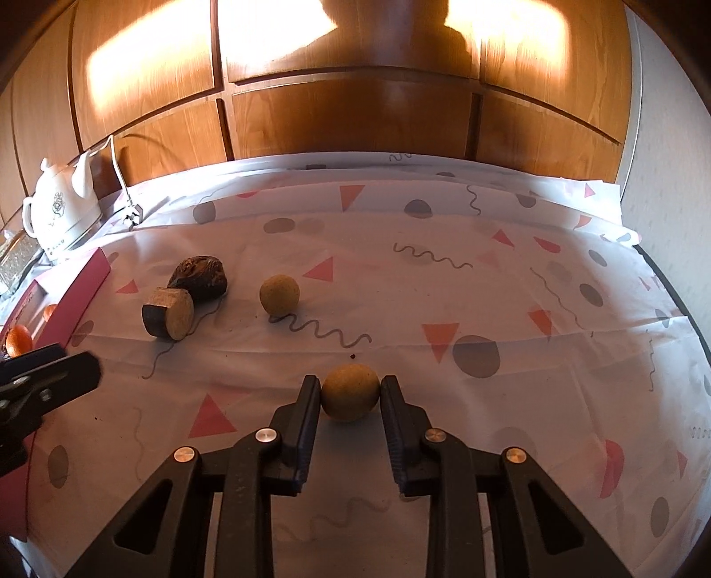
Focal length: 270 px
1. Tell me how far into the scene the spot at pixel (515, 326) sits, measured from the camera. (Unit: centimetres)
Maybe 16.1 cm.
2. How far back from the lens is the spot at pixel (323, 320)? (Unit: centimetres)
17.0 cm from the camera.
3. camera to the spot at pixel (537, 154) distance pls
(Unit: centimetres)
Its depth is about 33.6 cm.
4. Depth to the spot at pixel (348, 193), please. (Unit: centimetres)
It's about 26.0 cm away.
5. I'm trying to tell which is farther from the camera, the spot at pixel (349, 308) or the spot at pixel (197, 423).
The spot at pixel (349, 308) is further away.
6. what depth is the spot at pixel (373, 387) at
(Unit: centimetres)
Close to 11.5 cm.
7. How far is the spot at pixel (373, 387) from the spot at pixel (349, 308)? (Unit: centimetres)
approx 7.1 cm
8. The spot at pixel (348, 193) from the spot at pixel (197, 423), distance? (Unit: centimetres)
About 24.1 cm.
